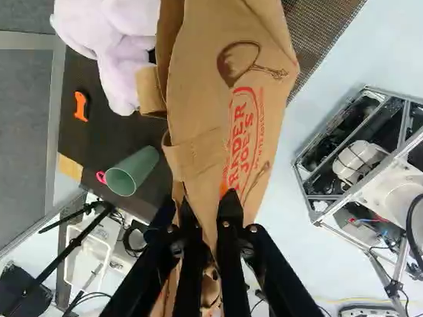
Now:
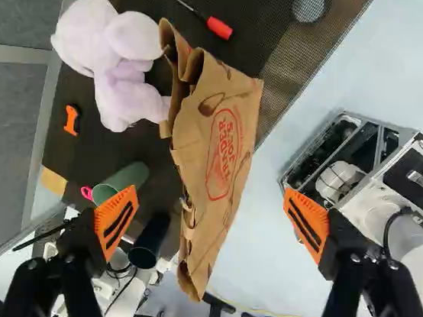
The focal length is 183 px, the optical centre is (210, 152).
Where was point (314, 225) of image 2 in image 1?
moved
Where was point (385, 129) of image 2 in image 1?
[412, 104]
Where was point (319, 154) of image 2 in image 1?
[337, 134]
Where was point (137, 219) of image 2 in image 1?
[150, 202]
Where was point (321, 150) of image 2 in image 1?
[339, 129]
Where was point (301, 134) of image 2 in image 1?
[318, 114]
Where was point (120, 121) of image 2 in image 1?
[126, 104]
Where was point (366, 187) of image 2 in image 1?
[388, 167]
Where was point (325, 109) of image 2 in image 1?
[345, 85]
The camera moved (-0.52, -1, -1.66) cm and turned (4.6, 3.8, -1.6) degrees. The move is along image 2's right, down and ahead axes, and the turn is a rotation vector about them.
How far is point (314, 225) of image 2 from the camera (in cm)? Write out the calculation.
Match in image 1: it moved, so can't triangulate
Estimated depth ≈ 12.8 cm
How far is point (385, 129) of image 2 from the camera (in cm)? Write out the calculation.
Match in image 1: (412, 104)
Lens distortion: too large to triangulate
Estimated depth ≈ 66.1 cm
